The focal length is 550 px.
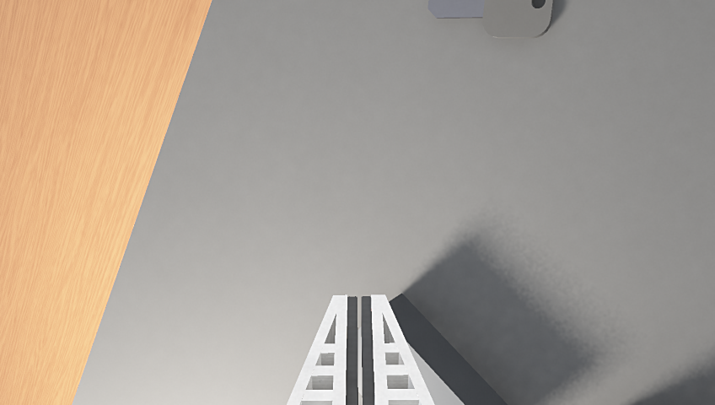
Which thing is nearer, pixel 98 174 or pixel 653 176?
pixel 653 176

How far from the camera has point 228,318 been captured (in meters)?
0.24

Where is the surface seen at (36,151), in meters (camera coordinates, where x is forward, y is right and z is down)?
(1.549, -0.912, -0.145)

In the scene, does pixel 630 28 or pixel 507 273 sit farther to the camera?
pixel 507 273

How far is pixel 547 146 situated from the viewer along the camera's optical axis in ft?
0.55

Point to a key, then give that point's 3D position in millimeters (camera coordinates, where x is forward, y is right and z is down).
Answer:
(499,15), at (165, 43, -57)

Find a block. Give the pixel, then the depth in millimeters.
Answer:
(437, 361), 177 millimeters

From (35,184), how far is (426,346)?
1.69 m

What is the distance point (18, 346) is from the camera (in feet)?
5.64

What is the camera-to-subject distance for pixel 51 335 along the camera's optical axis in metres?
1.63

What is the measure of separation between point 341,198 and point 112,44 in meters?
1.35

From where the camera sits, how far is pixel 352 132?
19.8 centimetres

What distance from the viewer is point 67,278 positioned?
1.55 meters

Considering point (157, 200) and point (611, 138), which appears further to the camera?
point (157, 200)

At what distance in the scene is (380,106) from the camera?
0.628 feet

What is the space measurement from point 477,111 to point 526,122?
0.02 metres

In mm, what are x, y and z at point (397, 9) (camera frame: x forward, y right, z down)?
(184, 14, -65)

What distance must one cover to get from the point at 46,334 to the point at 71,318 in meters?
0.14

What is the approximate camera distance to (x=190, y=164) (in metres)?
0.24
